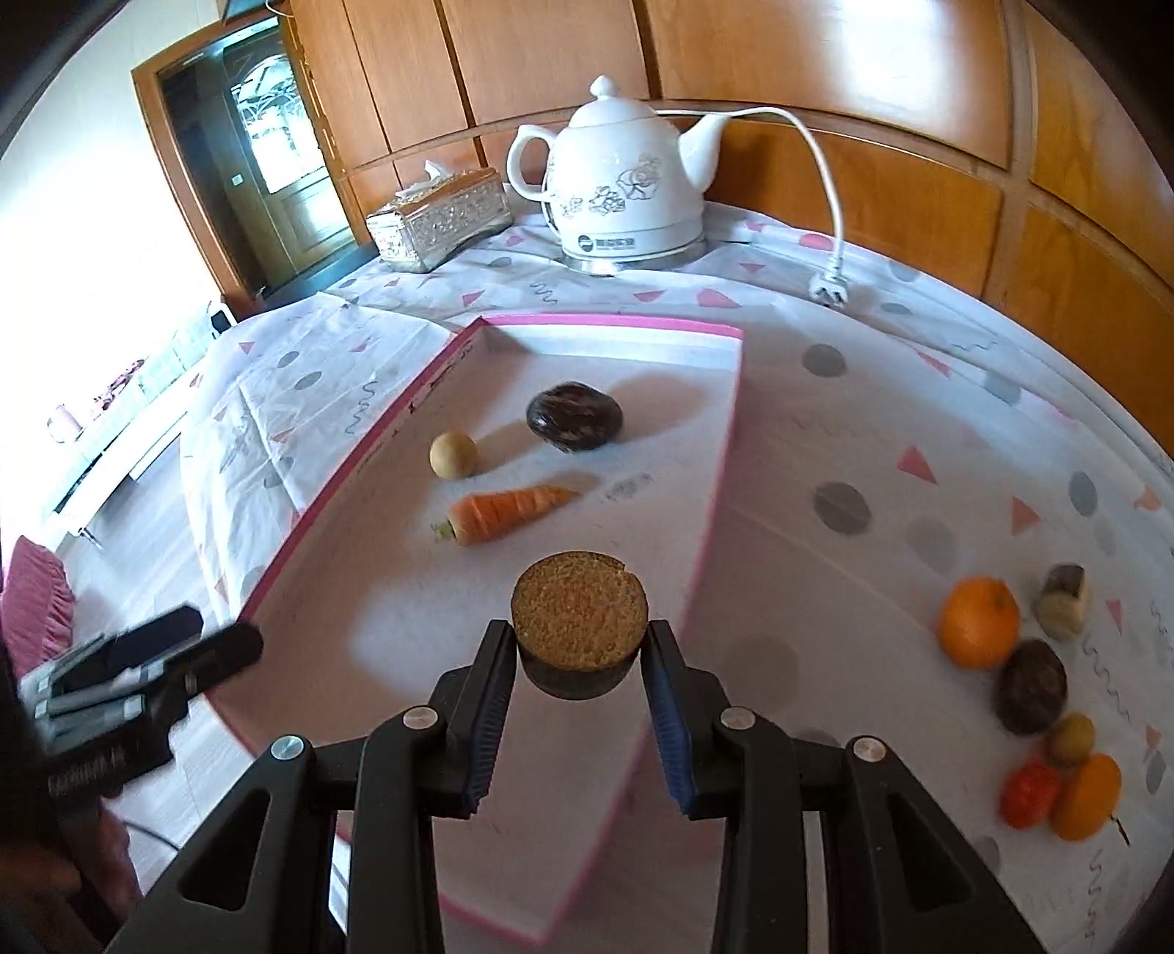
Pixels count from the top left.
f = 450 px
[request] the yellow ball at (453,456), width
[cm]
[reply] 2.6 centimetres.
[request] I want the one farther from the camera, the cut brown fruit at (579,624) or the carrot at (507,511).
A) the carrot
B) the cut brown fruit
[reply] A
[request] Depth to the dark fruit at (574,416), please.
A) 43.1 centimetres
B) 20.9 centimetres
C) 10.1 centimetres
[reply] B
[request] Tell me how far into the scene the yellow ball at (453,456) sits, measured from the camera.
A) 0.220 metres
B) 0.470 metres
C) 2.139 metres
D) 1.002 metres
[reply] A
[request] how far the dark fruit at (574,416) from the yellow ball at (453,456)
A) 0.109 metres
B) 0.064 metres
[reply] B
